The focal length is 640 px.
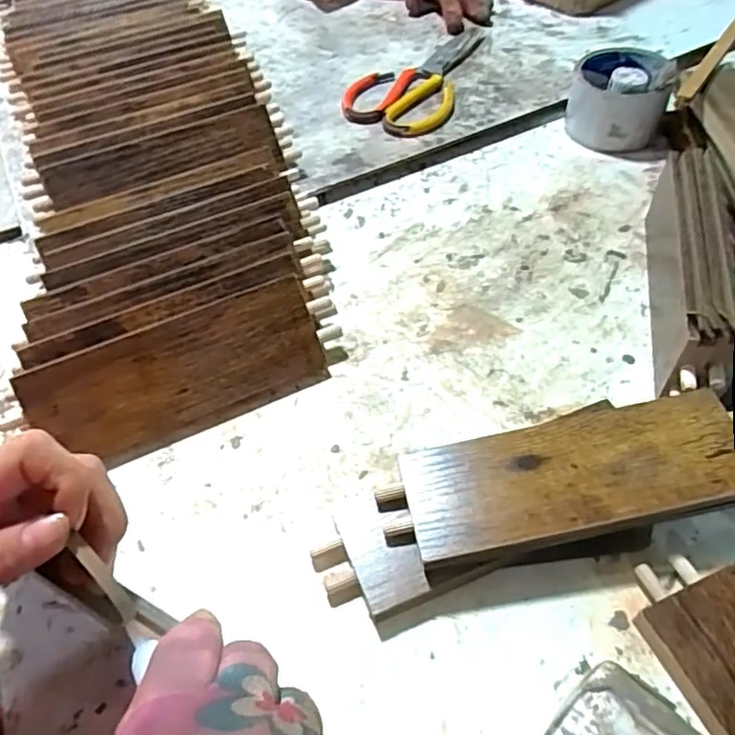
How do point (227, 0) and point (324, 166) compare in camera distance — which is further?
point (227, 0)

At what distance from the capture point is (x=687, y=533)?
0.358m

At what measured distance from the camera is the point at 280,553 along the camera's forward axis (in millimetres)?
360

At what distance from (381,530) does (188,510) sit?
12.0cm

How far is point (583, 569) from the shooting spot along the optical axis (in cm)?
34.7

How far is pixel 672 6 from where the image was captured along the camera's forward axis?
70.6cm

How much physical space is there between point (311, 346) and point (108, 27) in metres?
0.459

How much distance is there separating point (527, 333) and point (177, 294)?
0.803 feet

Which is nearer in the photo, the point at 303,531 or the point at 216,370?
the point at 303,531

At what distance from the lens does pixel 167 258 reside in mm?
438

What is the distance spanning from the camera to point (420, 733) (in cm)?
30.0

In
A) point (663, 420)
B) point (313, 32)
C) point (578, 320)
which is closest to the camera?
point (663, 420)

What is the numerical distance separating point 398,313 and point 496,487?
175 millimetres

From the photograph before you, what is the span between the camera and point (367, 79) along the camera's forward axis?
0.659 meters

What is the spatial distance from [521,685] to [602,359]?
22.1cm

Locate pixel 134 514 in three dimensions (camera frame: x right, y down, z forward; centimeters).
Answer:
(-14.0, 8.9, 38.1)

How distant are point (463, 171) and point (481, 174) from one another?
0.054ft

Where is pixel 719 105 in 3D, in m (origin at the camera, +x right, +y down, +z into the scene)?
(0.287, -0.213, 0.517)

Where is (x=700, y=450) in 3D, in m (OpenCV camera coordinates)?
(0.180, 0.045, 0.343)

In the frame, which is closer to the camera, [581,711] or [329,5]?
[581,711]

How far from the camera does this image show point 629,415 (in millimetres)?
362

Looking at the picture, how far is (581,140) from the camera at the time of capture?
1.937ft

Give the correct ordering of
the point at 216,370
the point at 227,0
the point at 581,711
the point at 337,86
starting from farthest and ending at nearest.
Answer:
1. the point at 227,0
2. the point at 337,86
3. the point at 216,370
4. the point at 581,711
